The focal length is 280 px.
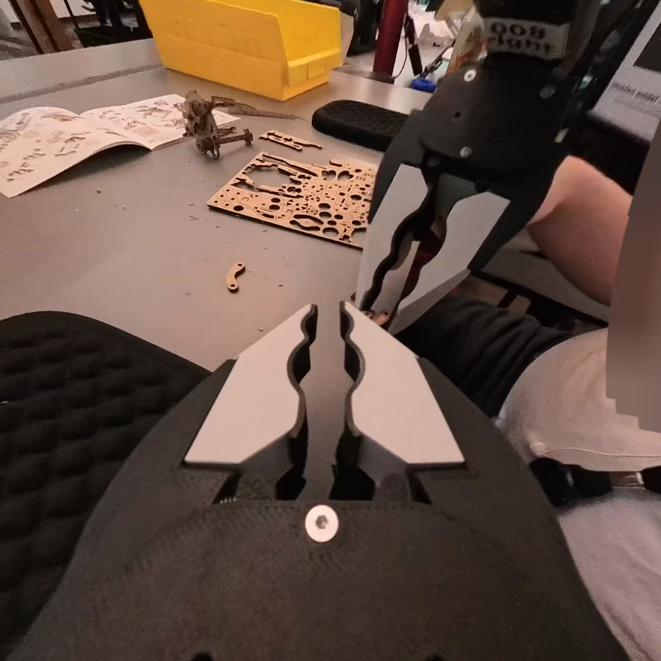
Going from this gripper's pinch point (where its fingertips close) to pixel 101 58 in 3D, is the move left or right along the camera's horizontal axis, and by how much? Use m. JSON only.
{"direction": "left", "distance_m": 0.436}

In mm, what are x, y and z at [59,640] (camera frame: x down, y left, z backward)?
(46, 40, -41)

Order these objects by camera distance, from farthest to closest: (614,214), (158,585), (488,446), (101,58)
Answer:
1. (101,58)
2. (614,214)
3. (488,446)
4. (158,585)

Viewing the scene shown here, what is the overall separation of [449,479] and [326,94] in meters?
0.685

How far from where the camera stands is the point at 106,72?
483mm

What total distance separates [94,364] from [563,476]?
29.5cm

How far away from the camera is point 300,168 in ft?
1.117

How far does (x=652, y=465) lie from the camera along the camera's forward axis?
16.2 centimetres

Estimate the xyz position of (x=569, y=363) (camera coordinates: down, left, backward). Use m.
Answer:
(0.028, -0.209, -0.242)

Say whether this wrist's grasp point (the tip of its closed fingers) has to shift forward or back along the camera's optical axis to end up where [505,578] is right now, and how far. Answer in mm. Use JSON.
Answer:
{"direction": "back", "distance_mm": 109}

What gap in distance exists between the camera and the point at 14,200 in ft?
0.829

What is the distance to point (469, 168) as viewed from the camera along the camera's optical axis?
0.156 metres

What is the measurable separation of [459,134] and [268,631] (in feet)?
0.678

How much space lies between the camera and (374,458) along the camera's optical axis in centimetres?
6.8

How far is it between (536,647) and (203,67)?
737mm

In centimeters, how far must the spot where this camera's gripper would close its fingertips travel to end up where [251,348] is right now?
6.3

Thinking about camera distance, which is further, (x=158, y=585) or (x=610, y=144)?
(x=610, y=144)

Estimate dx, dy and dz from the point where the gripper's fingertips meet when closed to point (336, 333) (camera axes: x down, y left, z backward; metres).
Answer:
(0.016, -0.005, -0.051)

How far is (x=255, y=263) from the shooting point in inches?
9.39

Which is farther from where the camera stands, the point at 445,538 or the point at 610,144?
the point at 610,144

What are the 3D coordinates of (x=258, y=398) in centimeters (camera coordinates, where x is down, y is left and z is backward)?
(2.0, 2.1, -8.1)

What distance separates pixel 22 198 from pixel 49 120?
13.6 centimetres

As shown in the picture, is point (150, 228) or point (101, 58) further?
point (101, 58)

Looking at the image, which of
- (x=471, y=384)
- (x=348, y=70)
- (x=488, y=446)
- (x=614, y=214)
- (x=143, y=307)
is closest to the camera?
(x=488, y=446)

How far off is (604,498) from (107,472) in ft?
0.903

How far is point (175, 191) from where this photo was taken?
0.289 metres

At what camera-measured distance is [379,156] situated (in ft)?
1.290
